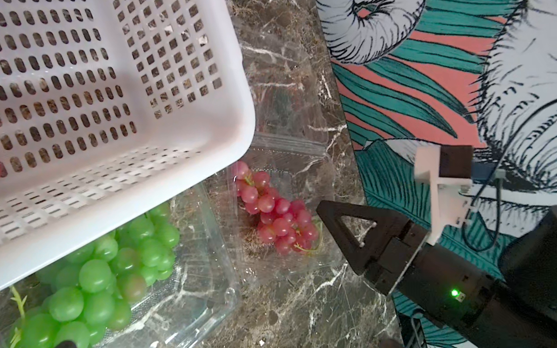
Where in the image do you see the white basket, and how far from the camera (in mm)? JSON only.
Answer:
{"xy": [222, 75], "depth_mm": 228}

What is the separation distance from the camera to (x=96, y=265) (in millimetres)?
167

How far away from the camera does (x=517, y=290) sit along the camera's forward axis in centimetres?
23.6

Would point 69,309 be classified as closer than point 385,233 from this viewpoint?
Yes

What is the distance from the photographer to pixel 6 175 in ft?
0.604

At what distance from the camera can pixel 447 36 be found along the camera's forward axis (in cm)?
52.5

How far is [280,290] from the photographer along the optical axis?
386 millimetres

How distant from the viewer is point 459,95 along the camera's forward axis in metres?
0.537

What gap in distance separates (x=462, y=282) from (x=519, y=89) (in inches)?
13.93

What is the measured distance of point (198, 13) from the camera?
22.2cm

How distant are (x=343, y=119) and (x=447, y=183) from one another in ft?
0.941

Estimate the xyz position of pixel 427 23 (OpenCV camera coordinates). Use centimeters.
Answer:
(22.7, -22.2, 53.5)

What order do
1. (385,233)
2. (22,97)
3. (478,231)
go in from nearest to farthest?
(22,97) < (385,233) < (478,231)

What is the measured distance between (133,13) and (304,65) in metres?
0.297

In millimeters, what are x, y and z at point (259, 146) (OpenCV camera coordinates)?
(-28, -32, 393)

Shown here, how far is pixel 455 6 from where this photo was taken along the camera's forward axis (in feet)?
1.676

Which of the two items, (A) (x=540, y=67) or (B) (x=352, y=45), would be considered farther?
(B) (x=352, y=45)

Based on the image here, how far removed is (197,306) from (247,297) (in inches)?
2.77
